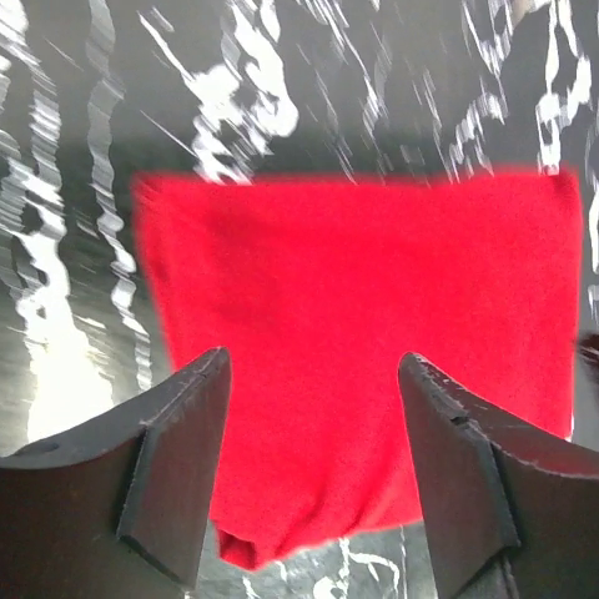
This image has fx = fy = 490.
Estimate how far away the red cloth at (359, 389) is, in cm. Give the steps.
Physical size ≈ 20.9 cm
Edge pixels: (358, 183), (360, 530)
Apparent size = √((360 - 358)² + (530 - 183)²) = 347 px
Depth = focal length × physical size / apparent size = 490 × 20.9 / 347 = 29.5 cm
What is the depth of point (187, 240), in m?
0.27
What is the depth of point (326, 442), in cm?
28.6
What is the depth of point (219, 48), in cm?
27.4
